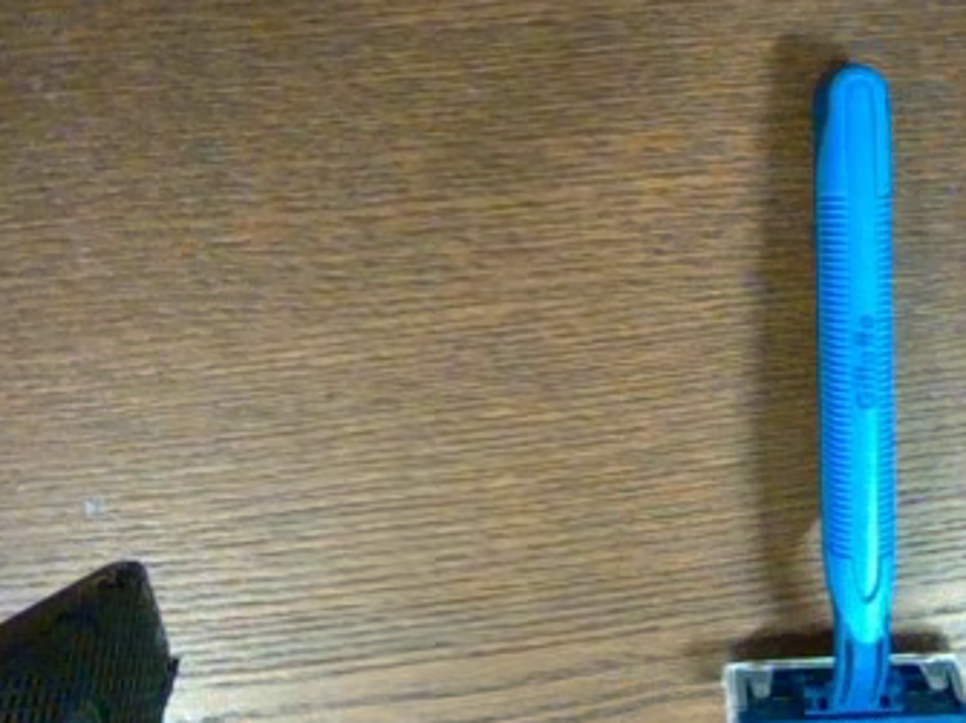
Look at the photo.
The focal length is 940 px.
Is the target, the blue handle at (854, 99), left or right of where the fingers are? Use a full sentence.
With respect to the fingers, the blue handle at (854, 99) is located on the right.
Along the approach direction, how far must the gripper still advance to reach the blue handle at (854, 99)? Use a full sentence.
Along the gripper's pointing direction, the blue handle at (854, 99) lies ahead of the fingertips by 7.0 cm.
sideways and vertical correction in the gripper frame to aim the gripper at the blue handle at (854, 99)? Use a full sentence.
The sideways and vertical offset from the gripper's axis to the blue handle at (854, 99) is 3.6 cm to the right and 3.4 cm up.
